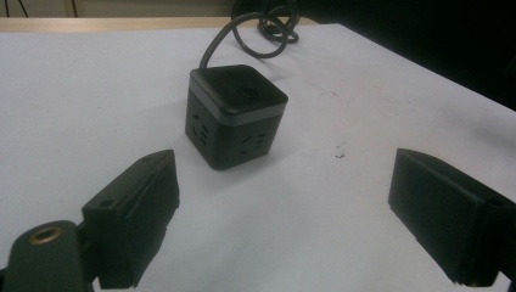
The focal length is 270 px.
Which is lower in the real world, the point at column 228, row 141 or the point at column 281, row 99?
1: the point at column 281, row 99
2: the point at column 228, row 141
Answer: 2
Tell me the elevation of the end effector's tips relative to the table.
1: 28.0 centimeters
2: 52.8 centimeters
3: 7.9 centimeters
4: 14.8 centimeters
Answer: 3
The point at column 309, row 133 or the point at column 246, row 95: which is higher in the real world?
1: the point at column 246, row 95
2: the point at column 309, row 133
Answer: 1
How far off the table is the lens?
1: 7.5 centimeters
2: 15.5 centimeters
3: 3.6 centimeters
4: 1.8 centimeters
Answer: 2
